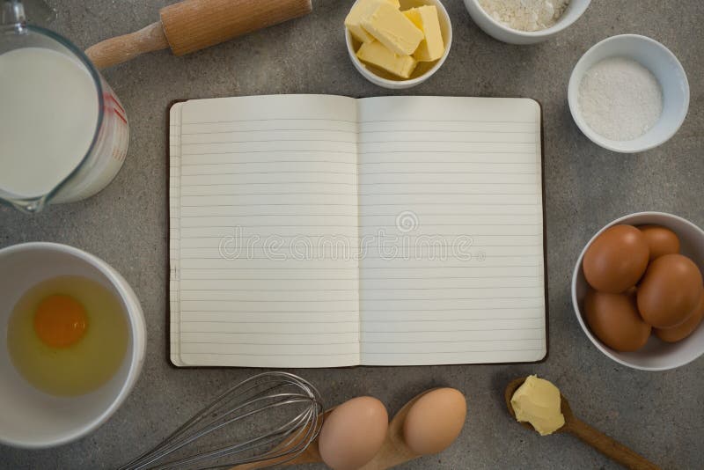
How far does the open notebook at <356, 232> extend at its longest? Answer in a sentence.
=> The length of the open notebook at <356, 232> is about 27.7 cm.
How wide is the white bowl with powdered sugar at <628, 93>, for grasping purposes? Answer in a sentence.
=> Width-wise, the white bowl with powdered sugar at <628, 93> comes in at 8.9 cm.
Would a ruler show the brown egg at <616, 259> as wider than 2 cm? (yes/no)
=> Yes
Could you tell me the width of the lined notebook page at <266, 232>? Answer in a sentence.
=> Measured across, the lined notebook page at <266, 232> comes to 13.8 cm.
I'm about to grab the white ceramic bowl at <661, 72>. How wide is it? Answer in a sentence.
=> A grasp on the white ceramic bowl at <661, 72> requires a jaw opening of about 8.9 cm.
Along the viewing direction, how far away is the white bowl with powdered sugar at <628, 93>? Answer in a sentence.
=> From the lens, the white bowl with powdered sugar at <628, 93> is about 55.8 cm away.
